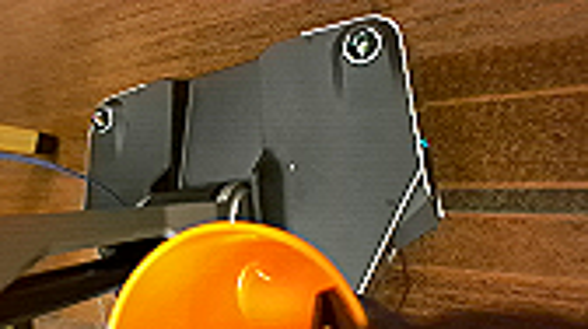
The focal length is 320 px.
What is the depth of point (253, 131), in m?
0.551
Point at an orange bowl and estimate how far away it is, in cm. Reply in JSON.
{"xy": [232, 274], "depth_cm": 16.0}
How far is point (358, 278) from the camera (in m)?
0.406
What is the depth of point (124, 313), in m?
0.119
